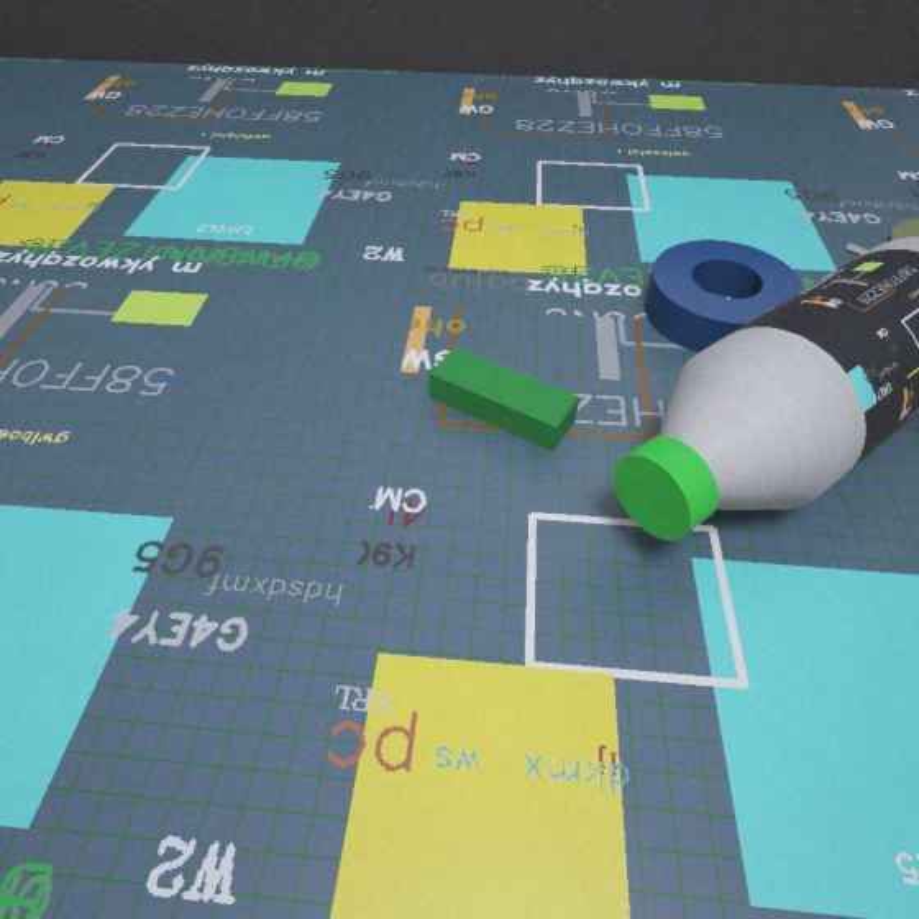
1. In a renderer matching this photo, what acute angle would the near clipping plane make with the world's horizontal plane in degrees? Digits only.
41
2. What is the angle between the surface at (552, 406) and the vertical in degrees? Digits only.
90
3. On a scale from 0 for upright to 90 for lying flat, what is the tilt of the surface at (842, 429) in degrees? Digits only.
36
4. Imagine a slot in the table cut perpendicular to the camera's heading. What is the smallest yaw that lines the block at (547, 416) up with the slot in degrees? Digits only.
32
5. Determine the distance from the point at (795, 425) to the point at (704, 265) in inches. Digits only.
5.7
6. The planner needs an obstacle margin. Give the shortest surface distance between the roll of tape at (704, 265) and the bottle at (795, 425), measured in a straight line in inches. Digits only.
0.3
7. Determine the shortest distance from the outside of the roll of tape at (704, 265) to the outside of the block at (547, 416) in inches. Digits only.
2.9
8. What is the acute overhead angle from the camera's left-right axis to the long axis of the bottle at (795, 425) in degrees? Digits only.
37
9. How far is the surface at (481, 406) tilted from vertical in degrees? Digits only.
1
